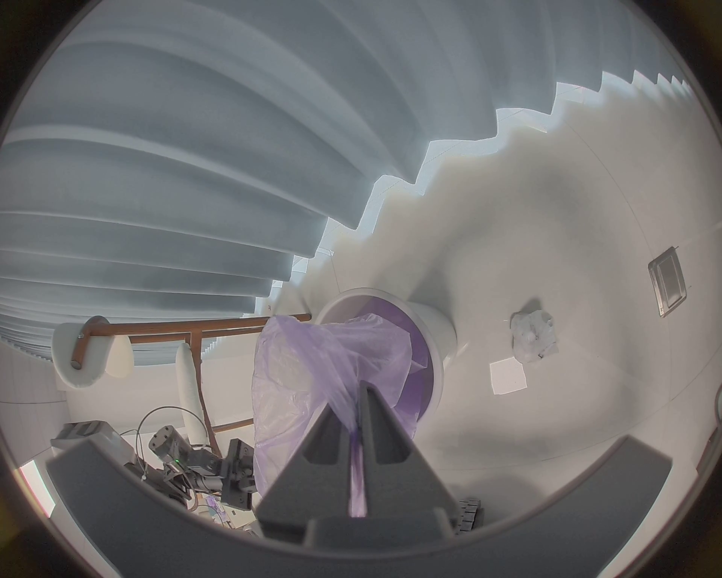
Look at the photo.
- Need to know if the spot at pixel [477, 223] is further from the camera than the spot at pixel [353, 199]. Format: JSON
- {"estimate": false}
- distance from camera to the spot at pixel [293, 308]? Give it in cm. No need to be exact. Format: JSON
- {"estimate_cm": 77}
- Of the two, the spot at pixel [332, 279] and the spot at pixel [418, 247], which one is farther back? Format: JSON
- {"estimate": "spot at pixel [332, 279]"}
